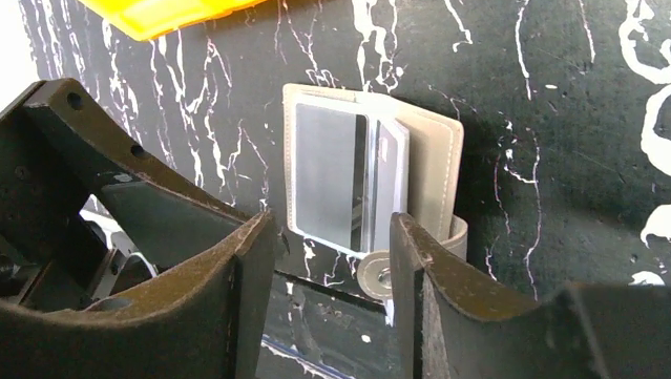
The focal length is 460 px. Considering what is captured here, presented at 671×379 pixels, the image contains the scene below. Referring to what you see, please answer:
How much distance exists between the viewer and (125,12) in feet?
1.072

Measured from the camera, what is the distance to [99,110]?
0.190 meters

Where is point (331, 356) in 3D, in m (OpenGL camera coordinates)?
(-0.003, -0.125, -0.346)

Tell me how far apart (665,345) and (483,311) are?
39 millimetres

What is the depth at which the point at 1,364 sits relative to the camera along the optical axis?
0.124ft

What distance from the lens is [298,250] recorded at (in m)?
0.337

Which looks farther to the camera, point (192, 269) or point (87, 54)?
point (87, 54)

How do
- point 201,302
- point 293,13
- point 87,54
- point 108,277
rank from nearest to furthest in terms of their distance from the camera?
point 201,302, point 108,277, point 293,13, point 87,54

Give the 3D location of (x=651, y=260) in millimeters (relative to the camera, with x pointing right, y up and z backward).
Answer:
(132, -30, -184)

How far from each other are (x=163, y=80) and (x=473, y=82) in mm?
294

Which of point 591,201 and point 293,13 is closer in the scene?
point 591,201

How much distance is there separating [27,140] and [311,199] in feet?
0.515

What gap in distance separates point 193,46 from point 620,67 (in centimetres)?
30.2

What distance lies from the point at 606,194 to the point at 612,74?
0.051 meters

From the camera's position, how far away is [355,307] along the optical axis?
31.6cm

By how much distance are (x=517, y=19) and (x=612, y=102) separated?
0.177ft

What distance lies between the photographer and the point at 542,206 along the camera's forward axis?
20.9 centimetres

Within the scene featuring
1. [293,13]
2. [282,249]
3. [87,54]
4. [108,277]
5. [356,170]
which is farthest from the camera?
[87,54]

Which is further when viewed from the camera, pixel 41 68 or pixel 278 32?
pixel 41 68

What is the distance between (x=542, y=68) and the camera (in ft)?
0.636

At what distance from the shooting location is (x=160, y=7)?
30.3 cm

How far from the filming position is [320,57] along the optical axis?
277 millimetres

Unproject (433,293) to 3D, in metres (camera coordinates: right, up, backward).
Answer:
(0.017, -0.018, -0.080)
